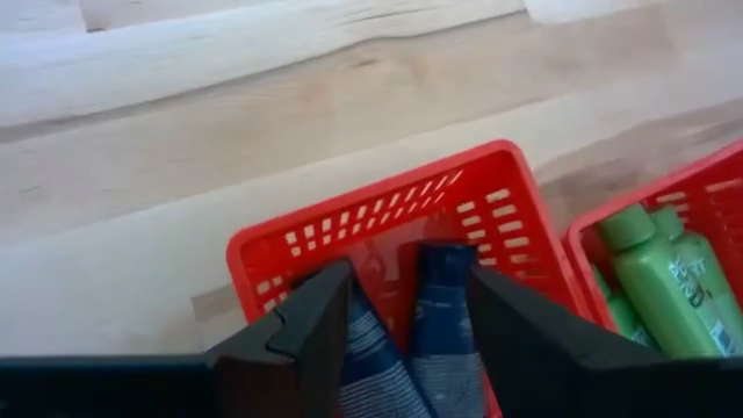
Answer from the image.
How far forward along the gripper's pointing direction does the green bottle at x=669, y=300 sit relative to the gripper's fingertips (m)? No need to be exact.
=> 0.05
How much space is there between your fingertips and the cap at x=625, y=230 (m)? No need to be exact.
=> 0.13
To grab the green bottle at x=669, y=300, do I steer left or right?
=> right
